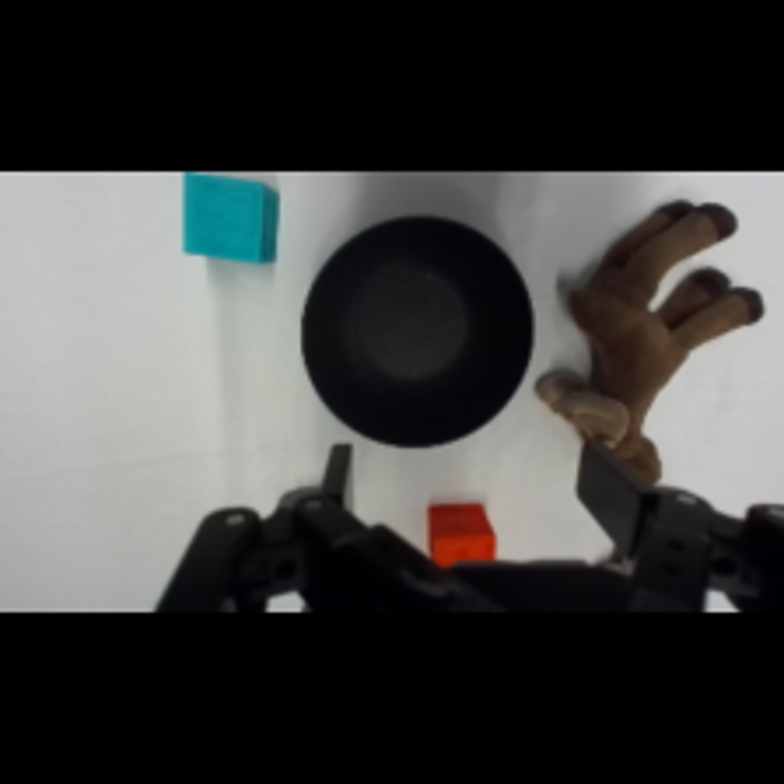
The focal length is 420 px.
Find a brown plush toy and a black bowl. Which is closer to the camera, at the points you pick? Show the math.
Brown plush toy: pixel (638, 351), depth ≈ 33.8 cm
Black bowl: pixel (418, 330), depth ≈ 38.3 cm
Compare the depths: 33.8 < 38.3
Answer: brown plush toy
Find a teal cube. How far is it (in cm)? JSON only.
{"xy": [225, 218], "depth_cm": 31.7}
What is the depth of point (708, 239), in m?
0.322
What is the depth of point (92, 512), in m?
0.434
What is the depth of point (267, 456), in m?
0.419
